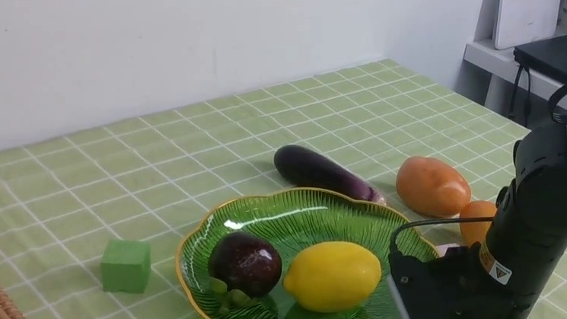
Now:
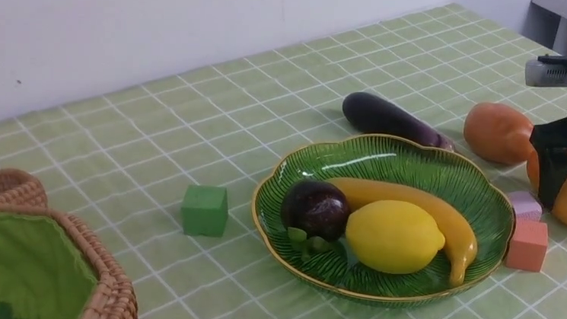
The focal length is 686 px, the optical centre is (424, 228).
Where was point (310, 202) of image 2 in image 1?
[237, 255]
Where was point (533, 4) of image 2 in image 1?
[466, 61]
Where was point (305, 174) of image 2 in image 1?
[233, 228]
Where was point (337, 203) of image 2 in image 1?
[265, 257]
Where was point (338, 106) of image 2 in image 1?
[269, 159]
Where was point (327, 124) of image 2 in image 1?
[258, 176]
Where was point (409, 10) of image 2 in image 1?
[344, 64]
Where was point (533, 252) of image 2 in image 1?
hidden
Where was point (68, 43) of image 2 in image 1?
out of view
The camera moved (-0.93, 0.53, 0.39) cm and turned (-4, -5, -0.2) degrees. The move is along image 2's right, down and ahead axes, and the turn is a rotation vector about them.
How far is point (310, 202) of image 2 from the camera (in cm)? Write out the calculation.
Match in image 1: (237, 255)
Lens distortion: small
Without the rotation = (237, 255) rotated by (4, 5, 0.2) degrees = (300, 206)
Parallax in x = 300 - 310 = -10 px
Pixels from centre = 300 - 424 = -124 px
Depth = (focal length * move right - pixels from centre * move ahead) / parallax = (686 * (-0.93) - (-124) * 0.39) / (-10) = (-637.98 - (-48.36)) / (-10) = -589.62 / (-10) = 59.0 cm
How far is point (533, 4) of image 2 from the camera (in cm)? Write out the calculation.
Match in image 1: (466, 61)
Lens distortion: small
Without the rotation = (466, 61) rotated by (4, 5, 0.2) degrees = (529, 8)
Parallax in x = 529 - 533 = -4 px, too small to triangulate
Depth by eye: about 131.6 cm
